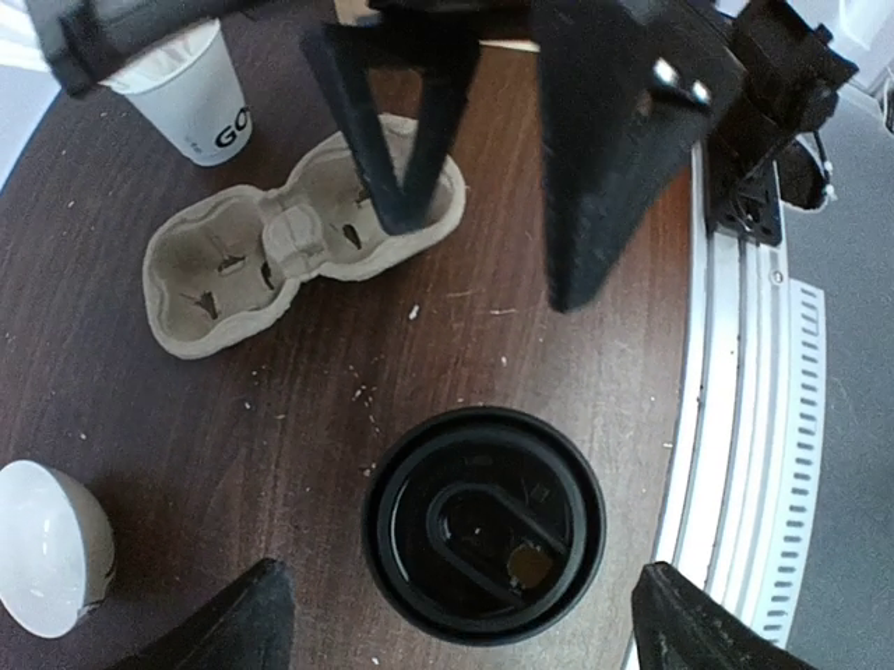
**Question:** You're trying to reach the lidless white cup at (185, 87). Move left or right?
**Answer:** Left.

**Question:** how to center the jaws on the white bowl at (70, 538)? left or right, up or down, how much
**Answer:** Left: 9.2 inches, down: 3.8 inches.

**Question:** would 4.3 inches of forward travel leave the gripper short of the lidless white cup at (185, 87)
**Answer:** Yes.

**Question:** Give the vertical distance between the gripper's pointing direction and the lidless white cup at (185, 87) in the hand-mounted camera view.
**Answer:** Up: 5.7 inches.

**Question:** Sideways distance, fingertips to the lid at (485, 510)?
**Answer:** Right: 0.3 inches.

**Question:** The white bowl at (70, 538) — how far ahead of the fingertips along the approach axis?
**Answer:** Approx. 2.7 inches.

